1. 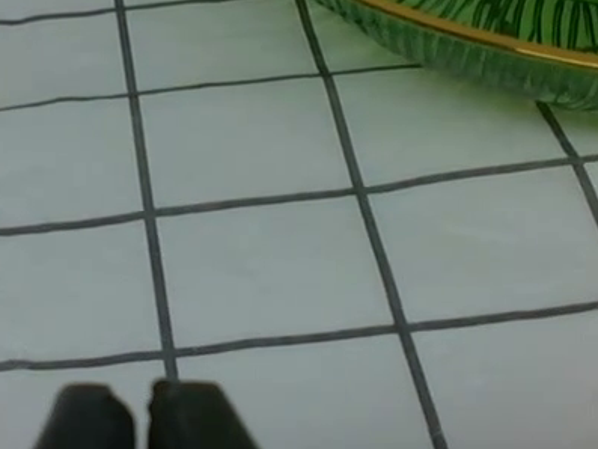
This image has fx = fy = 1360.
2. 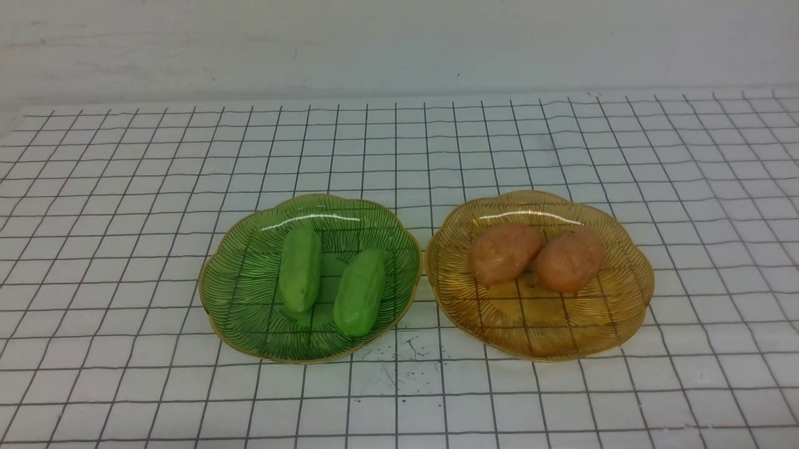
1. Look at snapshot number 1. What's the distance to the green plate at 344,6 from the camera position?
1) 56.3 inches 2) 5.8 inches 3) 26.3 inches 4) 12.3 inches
4
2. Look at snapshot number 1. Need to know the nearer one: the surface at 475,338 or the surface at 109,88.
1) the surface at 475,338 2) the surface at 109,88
1
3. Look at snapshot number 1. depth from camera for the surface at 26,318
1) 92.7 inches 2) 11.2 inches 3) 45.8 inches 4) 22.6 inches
2
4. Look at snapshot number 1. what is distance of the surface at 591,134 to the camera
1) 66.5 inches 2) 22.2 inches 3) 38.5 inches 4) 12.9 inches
4
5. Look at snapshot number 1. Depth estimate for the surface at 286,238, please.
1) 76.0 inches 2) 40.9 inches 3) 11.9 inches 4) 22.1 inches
3
